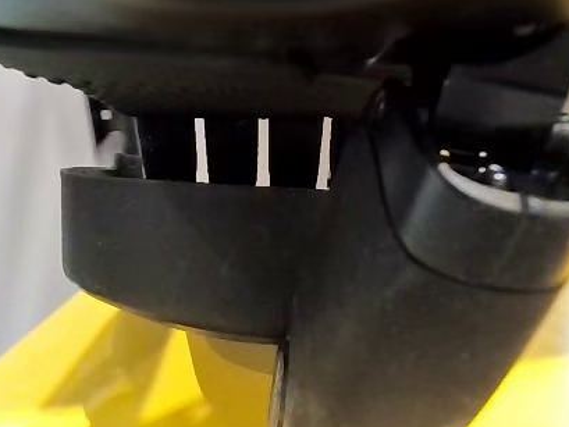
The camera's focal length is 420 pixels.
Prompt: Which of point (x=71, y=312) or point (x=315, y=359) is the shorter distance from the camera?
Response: point (x=315, y=359)

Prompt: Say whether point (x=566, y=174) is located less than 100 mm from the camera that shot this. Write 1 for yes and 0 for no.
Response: 1

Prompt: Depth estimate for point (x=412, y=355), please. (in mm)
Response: 73

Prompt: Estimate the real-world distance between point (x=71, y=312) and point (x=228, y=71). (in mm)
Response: 202

